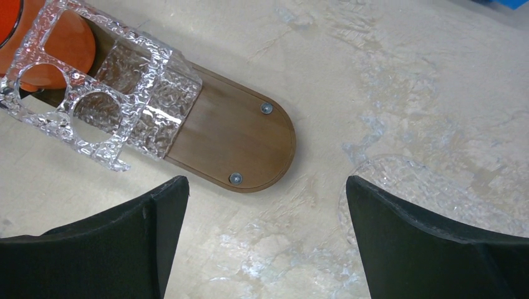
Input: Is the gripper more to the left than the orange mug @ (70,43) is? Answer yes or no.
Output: no
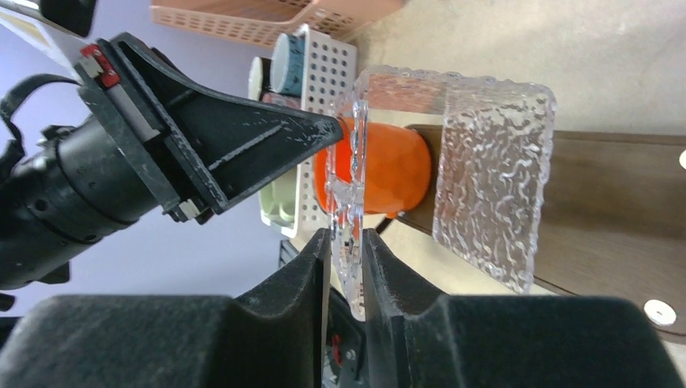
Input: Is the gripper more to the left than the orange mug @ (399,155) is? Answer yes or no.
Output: yes
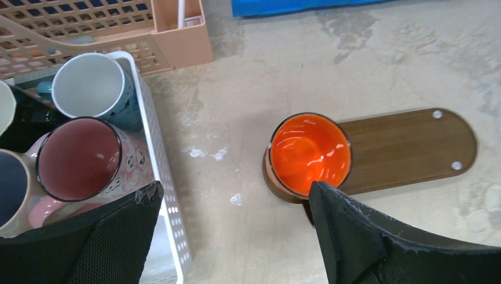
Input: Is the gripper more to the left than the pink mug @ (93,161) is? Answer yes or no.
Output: no
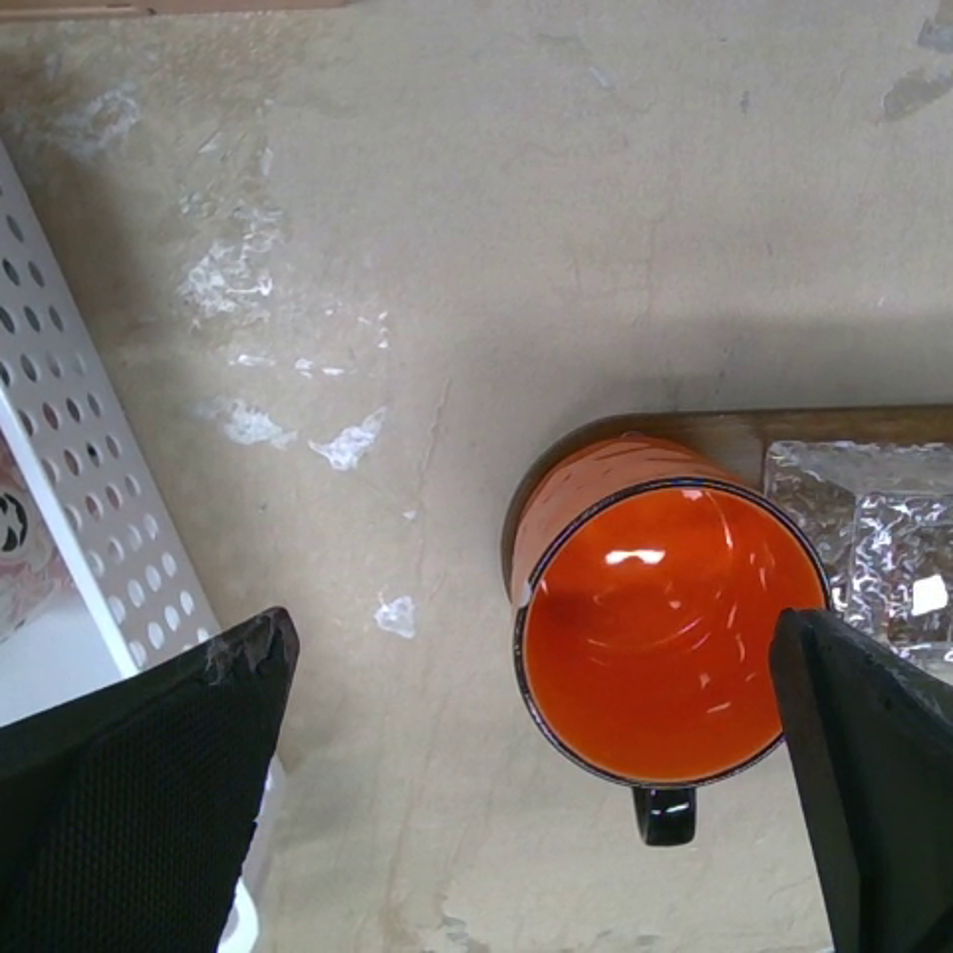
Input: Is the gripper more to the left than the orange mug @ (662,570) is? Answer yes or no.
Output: yes
